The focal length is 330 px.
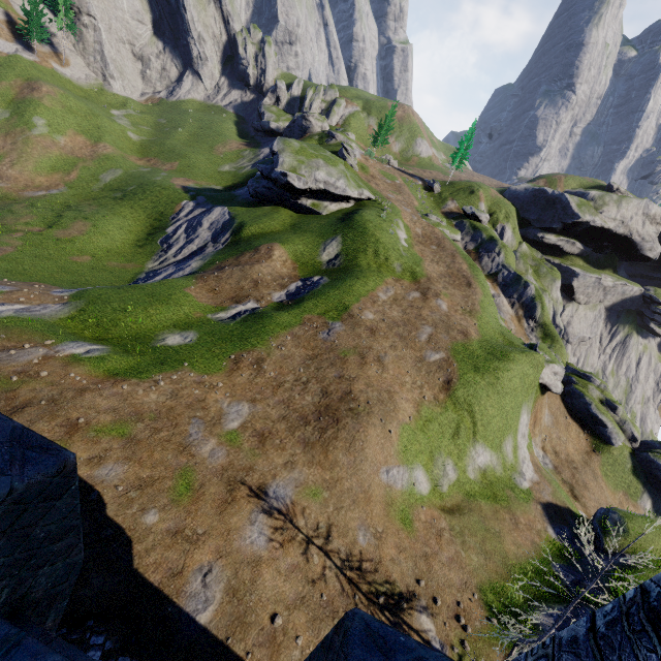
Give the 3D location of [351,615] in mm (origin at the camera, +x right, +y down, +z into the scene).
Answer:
(104, 1397, 1623)

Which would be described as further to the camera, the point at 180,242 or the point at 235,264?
the point at 180,242

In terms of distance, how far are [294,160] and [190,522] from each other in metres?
37.5

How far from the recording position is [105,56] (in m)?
62.8

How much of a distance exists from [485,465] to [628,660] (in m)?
23.3

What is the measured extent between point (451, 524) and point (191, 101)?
8626cm

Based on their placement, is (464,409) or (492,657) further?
(464,409)

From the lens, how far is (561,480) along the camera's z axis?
28.6 meters

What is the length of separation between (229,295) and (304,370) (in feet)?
38.4

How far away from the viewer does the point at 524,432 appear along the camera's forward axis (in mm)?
28094

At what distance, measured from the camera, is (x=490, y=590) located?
15.6m

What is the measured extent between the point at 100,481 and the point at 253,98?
82292 millimetres

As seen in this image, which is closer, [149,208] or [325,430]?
[325,430]

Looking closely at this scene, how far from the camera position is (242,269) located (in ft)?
103

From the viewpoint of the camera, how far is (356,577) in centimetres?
1378

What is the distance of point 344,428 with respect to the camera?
728 inches

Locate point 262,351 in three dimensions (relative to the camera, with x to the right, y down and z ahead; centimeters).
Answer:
(-454, 142, 2219)

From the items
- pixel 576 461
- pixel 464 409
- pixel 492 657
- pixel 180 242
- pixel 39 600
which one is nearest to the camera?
pixel 39 600

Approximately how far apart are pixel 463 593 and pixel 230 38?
3829 inches

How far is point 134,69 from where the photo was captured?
225ft

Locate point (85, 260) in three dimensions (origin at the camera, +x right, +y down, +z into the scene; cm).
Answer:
(-2598, -738, 3500)

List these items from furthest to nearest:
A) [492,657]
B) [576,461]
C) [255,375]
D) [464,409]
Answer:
[576,461], [464,409], [255,375], [492,657]

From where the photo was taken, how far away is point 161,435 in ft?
51.5
